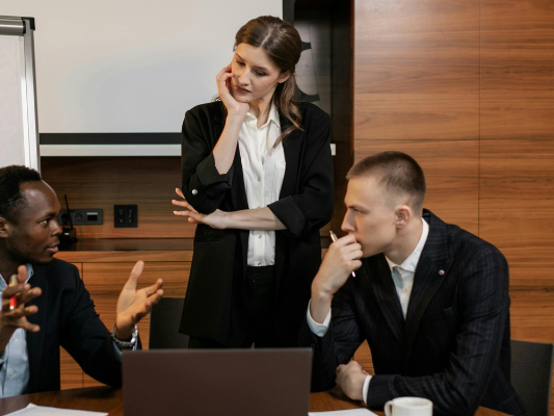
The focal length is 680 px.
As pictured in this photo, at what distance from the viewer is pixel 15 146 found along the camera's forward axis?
249 centimetres

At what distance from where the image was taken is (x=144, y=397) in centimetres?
104

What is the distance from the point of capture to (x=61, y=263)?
5.59ft

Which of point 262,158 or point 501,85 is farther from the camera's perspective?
point 501,85

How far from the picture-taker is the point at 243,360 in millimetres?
1047

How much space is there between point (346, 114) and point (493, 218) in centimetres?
82

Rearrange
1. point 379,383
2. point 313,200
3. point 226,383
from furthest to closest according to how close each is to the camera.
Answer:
point 313,200 → point 379,383 → point 226,383

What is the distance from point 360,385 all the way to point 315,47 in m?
2.50

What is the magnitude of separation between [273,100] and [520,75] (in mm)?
1573

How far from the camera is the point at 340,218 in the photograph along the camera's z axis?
3430 millimetres

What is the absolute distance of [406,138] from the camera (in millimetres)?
3164

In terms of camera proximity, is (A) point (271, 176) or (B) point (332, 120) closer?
(A) point (271, 176)

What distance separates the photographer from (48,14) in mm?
3082

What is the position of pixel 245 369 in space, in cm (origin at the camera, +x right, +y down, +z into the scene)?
(-5, 25, 105)

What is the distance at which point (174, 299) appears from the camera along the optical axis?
2.14 meters

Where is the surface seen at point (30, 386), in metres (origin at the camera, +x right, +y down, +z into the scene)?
(-0.58, 0.42, 1.57)

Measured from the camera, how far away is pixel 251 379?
1054 mm

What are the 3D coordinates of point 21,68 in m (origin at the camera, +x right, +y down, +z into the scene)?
(-0.97, -0.53, 2.50)

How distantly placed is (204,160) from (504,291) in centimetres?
90

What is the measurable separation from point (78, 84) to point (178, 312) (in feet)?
4.84

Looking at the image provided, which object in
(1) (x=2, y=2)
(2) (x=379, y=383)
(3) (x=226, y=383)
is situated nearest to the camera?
(3) (x=226, y=383)

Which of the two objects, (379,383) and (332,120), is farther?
(332,120)

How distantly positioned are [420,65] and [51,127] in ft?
5.64
